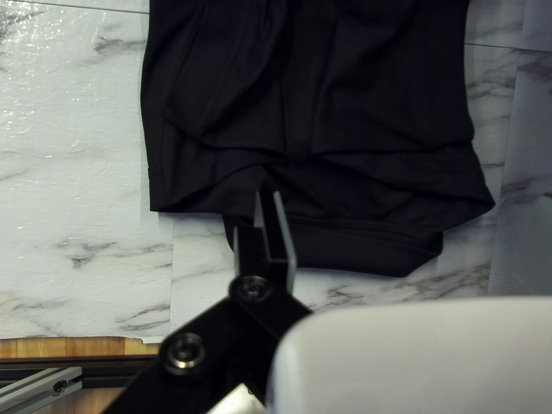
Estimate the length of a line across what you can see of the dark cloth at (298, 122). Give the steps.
Physical size ~ 27.7 cm
Edge pixels: (143, 122), (471, 122)
Apparent size = 471 - 143 = 328 px
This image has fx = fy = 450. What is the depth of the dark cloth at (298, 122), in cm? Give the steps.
Distance = focal length * physical size / apparent size = 450 * 27.7 / 328 = 38.0 cm
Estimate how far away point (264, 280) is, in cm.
10.8
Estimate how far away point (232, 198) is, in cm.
34.9
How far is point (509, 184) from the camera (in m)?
0.424
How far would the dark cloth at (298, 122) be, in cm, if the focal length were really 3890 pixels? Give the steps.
Distance = focal length * physical size / apparent size = 3890 * 27.7 / 328 = 328.5 cm
